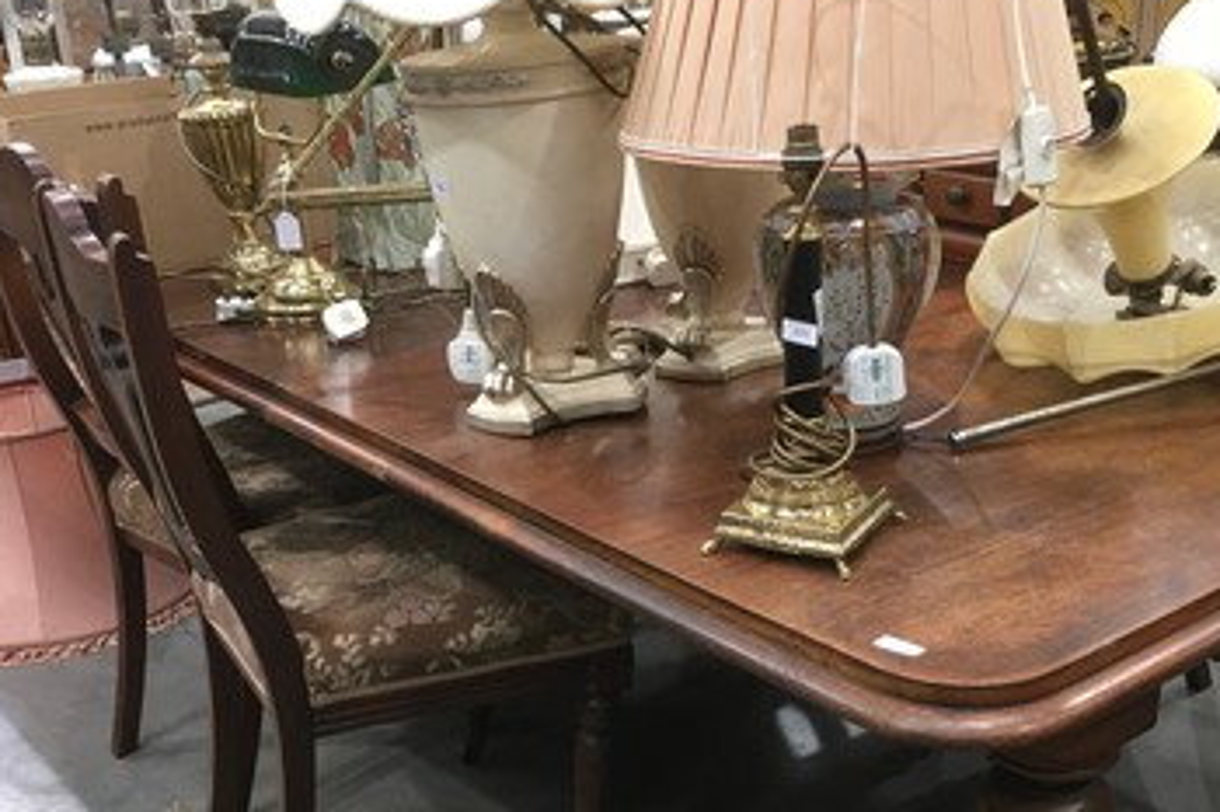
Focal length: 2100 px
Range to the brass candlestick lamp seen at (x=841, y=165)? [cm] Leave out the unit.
183.6

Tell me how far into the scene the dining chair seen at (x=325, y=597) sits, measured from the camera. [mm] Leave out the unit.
2431

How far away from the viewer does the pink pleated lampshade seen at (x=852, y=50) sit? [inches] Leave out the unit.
70.8

